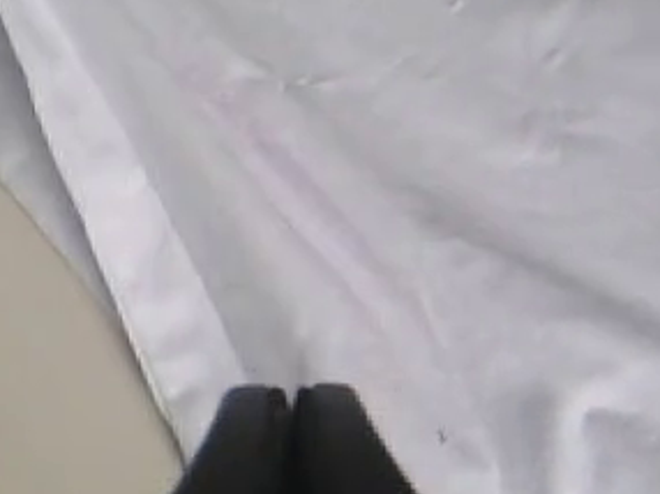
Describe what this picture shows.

A close view of creased white fabric with a faint pinkish tint, lying on a beige surface, with the dark tips of a gripper at the bottom edge.

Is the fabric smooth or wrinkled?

It is wrinkled, with several creases running across it.

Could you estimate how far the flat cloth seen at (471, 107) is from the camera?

In this image, the depth of the flat cloth seen at (471, 107) is roughly 33.3 centimetres.

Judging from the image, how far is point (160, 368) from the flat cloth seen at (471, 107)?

As the crow flies, point (160, 368) to the flat cloth seen at (471, 107) is 11.8 centimetres.

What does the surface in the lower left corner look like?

A plain beige surface

